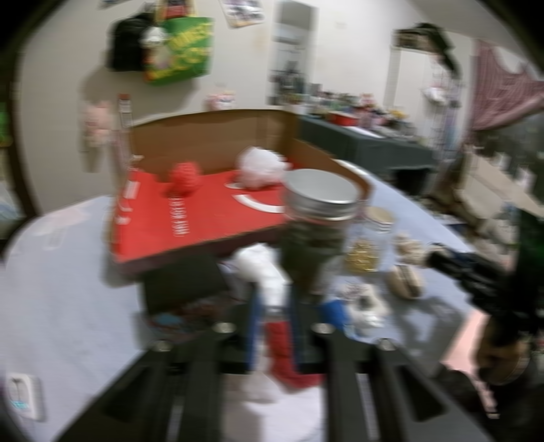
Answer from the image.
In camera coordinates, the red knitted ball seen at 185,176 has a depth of thirty-two centimetres.
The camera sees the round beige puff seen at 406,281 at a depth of twenty-two centimetres.
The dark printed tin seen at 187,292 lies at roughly thirteen centimetres from the camera.
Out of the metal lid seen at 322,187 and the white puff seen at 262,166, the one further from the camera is the white puff.
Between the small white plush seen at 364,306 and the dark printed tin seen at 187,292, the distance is seventeen centimetres.
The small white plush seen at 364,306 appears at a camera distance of nineteen centimetres.
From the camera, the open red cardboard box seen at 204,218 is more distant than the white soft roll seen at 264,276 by eighteen centimetres.
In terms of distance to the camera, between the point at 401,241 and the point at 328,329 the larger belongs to the point at 401,241.
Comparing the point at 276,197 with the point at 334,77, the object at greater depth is the point at 334,77.
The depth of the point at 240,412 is twelve centimetres.
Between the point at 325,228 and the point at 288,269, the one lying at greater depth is the point at 288,269.
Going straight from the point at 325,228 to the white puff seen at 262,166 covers twenty-six centimetres.
